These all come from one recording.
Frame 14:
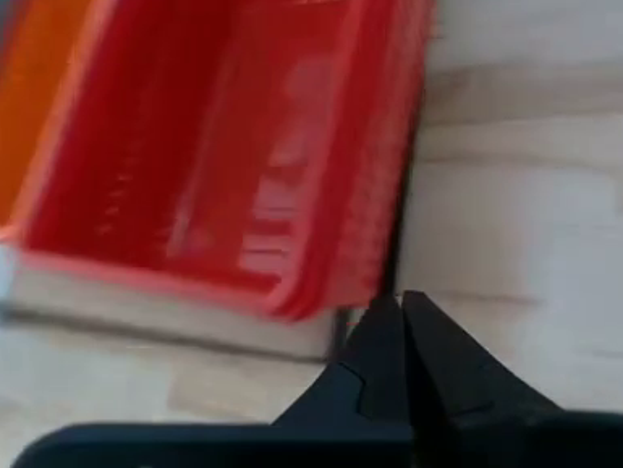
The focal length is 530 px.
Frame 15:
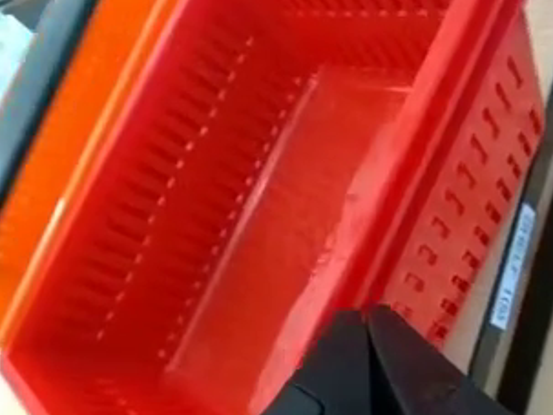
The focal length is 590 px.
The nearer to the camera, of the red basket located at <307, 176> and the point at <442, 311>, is the point at <442, 311>.
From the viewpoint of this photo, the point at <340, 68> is 9.0 in away.
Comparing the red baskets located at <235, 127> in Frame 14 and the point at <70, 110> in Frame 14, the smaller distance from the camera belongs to the point at <70, 110> in Frame 14.
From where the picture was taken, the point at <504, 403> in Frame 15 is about 7.4 in away.
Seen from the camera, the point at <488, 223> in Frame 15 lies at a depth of 6.8 in.
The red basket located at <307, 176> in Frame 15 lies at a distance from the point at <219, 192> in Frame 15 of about 1.4 in.
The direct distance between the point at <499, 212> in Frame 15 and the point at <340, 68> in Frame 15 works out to 3.4 in.
